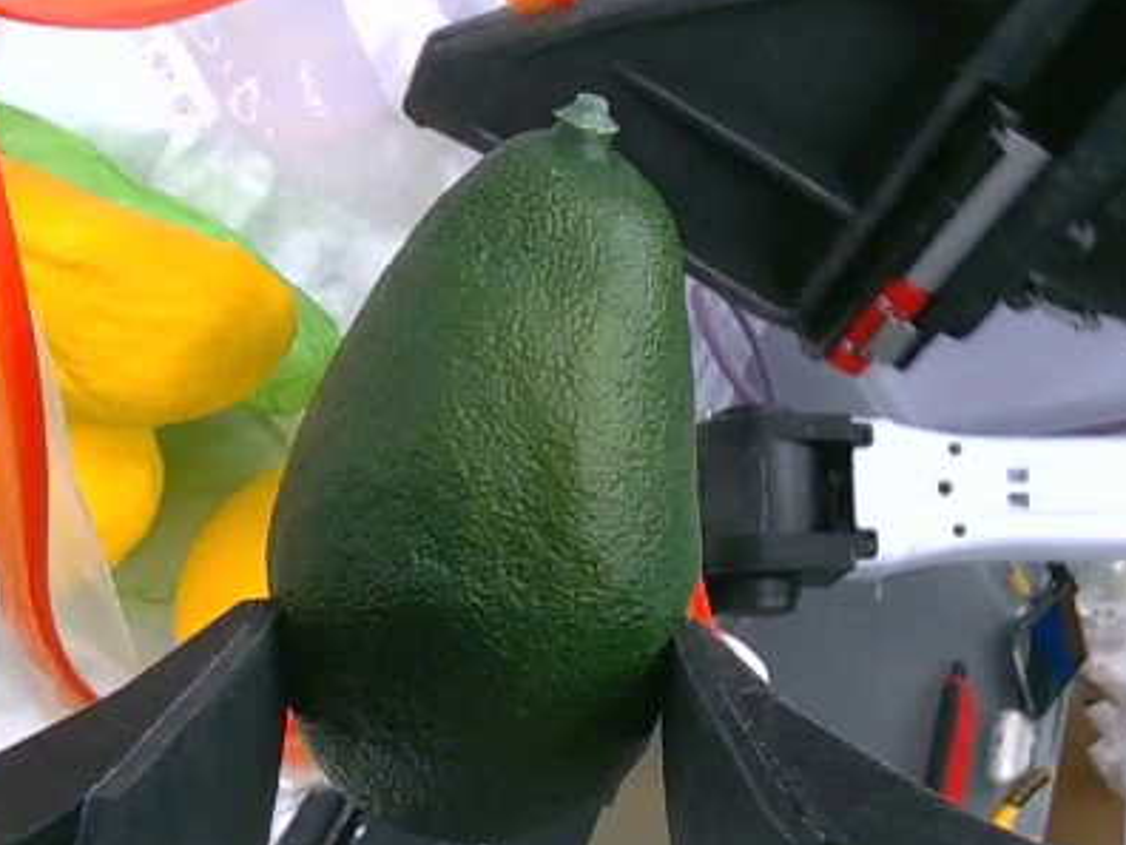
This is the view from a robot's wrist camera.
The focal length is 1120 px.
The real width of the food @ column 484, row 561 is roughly 5.1 cm.
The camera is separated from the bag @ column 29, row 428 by 15.1 cm.
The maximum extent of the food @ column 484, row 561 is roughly 8.1 cm.
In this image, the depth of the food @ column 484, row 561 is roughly 12.4 cm.
